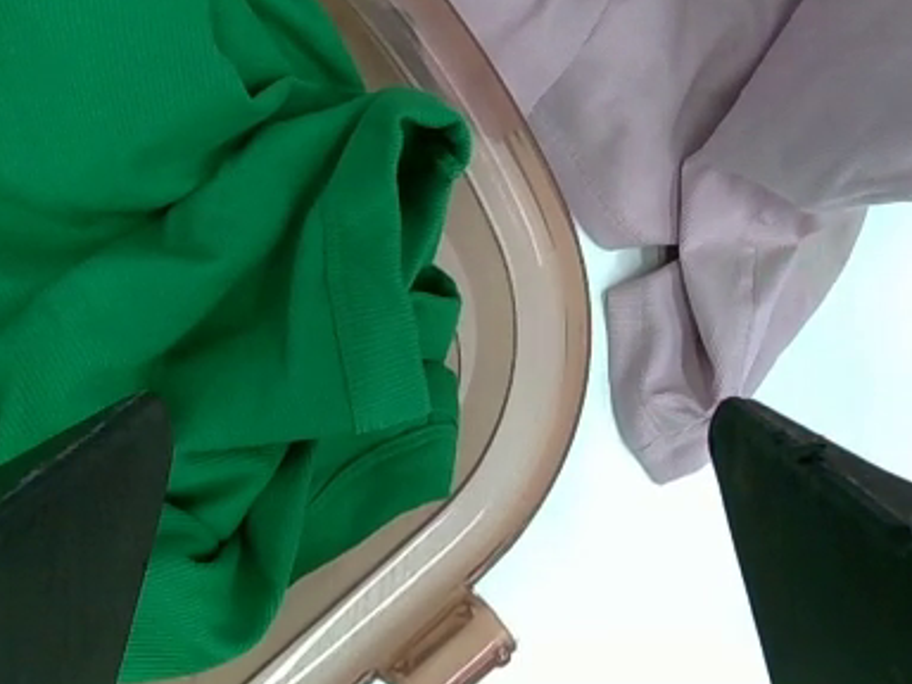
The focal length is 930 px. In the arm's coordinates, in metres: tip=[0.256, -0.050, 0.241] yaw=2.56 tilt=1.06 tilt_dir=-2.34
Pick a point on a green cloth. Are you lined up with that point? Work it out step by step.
Green cloth: at (62, 157)
Going straight down, the gripper lands at: (311, 425)
Gap right in the picture ≈ -0.072 m
Gap up in the picture ≈ 0.069 m
Picture right, in the arm's axes = (cos(yaw), sin(yaw)) = (cos(2.56), sin(2.56)) = (-0.836, 0.549)
Picture up, in the arm's axes = (-sin(yaw), cos(yaw)) = (-0.549, -0.836)
Move = gap right × picture right + gap up × picture up = -0.072 × (-0.836, 0.549) + 0.069 × (-0.549, -0.836) = (0.022, -0.097) m
Goal = tip + move = (0.256, -0.050) + (0.022, -0.097) = (0.278, -0.147) m
Distance to move = √(0.022² + (-0.097)²) = 0.099 m
Lined up (within 0.02 m)? 0.099 ≥ 0.02, so no
